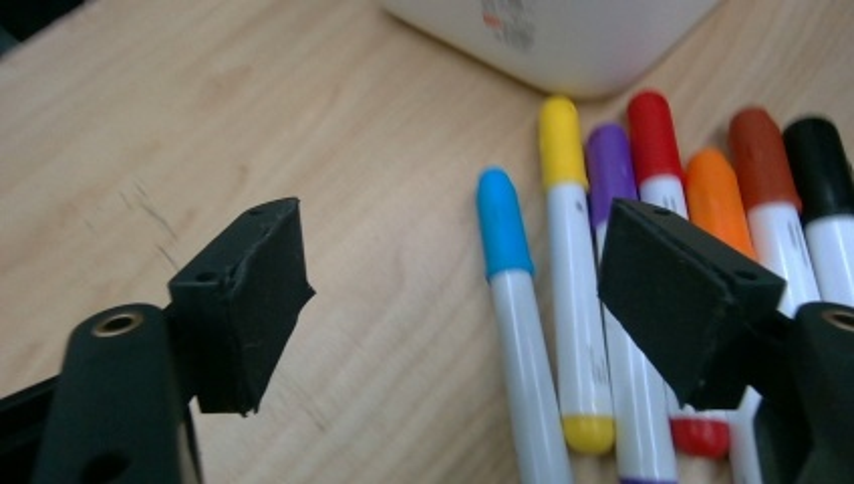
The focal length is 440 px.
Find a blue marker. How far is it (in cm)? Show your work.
Location: (520, 303)
Endpoints: (499, 331), (541, 323)
Size in the image = sqrt((541 - 499)^2 + (331 - 323)^2) = 43 px
Real size ≈ 1.4 cm
Depth = focal length * real size / size in the image = 440 * 1.4 / 43 = 14.3 cm
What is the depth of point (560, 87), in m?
0.190
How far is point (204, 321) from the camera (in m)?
0.070
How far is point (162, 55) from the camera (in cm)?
27.8
